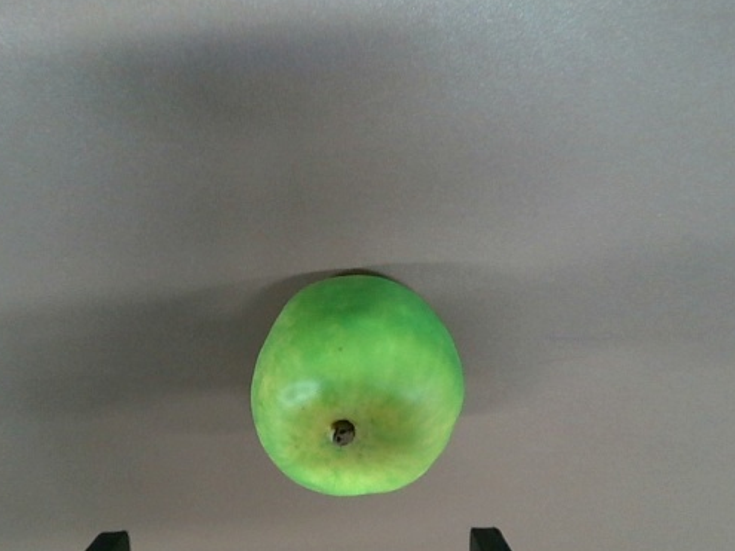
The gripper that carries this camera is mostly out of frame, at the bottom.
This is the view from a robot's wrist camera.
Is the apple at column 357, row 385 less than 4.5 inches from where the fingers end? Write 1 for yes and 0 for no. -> 1
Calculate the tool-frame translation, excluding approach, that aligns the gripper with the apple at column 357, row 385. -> 0.7 inches to the right, 1.5 inches up
